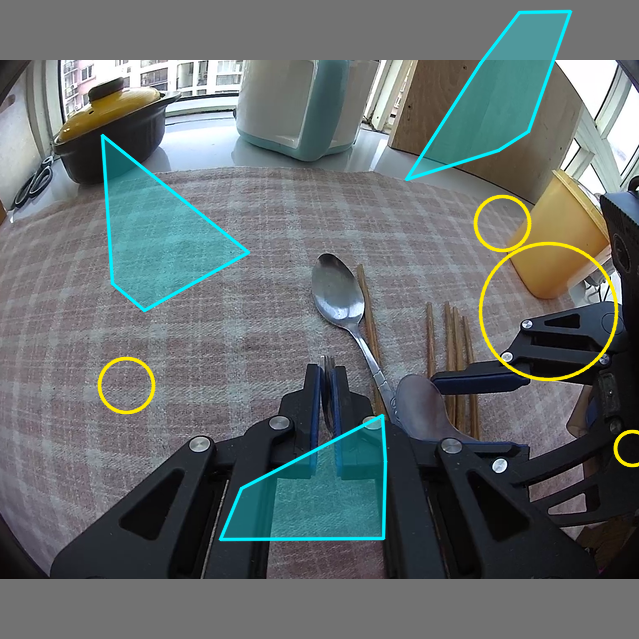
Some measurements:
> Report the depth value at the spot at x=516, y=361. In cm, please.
From the viewpoint of this photo, the spot at x=516, y=361 is 10.8 cm away.
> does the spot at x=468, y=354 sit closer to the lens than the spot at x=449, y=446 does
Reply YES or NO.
NO
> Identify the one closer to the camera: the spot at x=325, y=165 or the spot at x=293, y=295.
Of the spot at x=325, y=165 and the spot at x=293, y=295, the shallower in depth is the spot at x=293, y=295.
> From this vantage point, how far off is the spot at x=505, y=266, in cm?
The spot at x=505, y=266 appears at a camera distance of 24.6 cm.
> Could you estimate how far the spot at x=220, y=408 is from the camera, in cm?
From the lens, the spot at x=220, y=408 is about 12.3 cm away.
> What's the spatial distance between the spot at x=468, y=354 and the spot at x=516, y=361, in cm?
The straight-line distance between the spot at x=468, y=354 and the spot at x=516, y=361 is 6.1 cm.
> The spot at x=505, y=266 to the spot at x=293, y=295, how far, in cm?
Going straight from the spot at x=505, y=266 to the spot at x=293, y=295 covers 26.1 cm.
